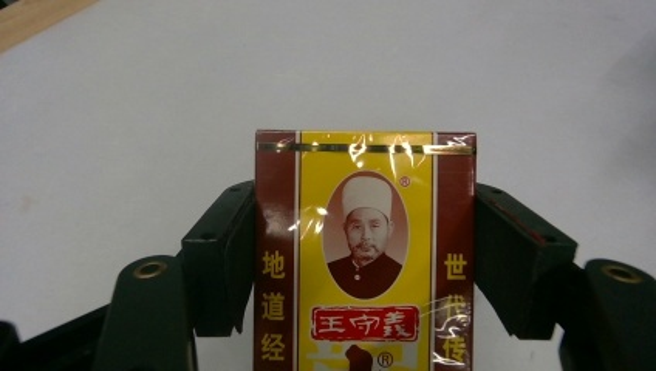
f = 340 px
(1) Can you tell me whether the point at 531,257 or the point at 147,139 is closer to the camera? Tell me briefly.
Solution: The point at 531,257.
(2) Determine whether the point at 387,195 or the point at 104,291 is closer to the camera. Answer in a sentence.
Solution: It looks like the point at 387,195 is nearer.
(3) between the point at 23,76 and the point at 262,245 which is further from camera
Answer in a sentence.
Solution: The point at 23,76 is further away.
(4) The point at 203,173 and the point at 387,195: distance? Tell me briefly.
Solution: Around 123 mm.
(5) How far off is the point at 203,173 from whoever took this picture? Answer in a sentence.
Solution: The depth is 175 mm.
